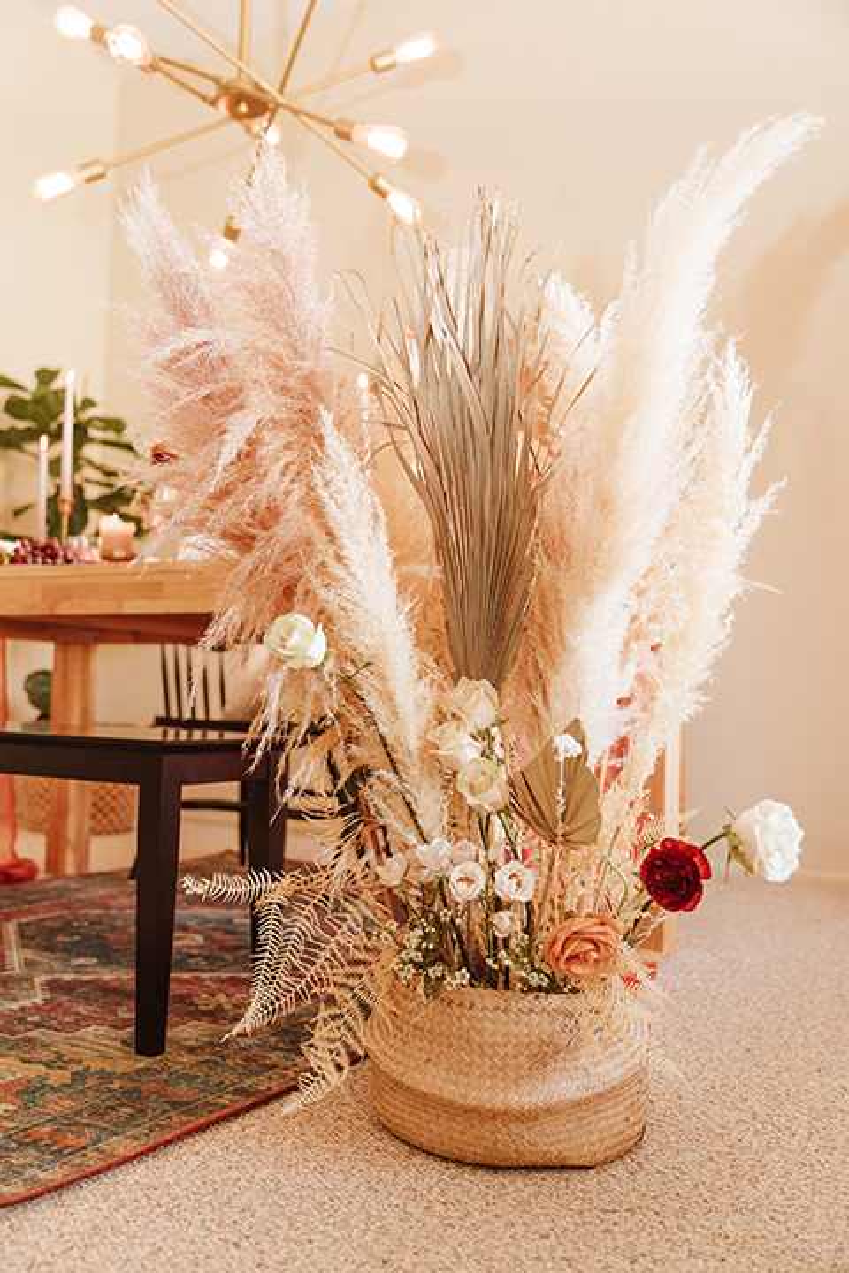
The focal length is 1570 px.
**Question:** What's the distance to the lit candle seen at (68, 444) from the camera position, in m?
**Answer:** 3.068

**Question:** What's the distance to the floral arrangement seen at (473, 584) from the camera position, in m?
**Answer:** 1.786

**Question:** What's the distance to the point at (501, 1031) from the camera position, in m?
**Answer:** 1.743

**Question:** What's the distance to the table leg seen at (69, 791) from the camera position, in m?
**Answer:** 3.359

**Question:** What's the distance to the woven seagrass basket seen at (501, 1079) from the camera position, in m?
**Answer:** 1.739

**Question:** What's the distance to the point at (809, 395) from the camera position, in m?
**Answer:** 3.734

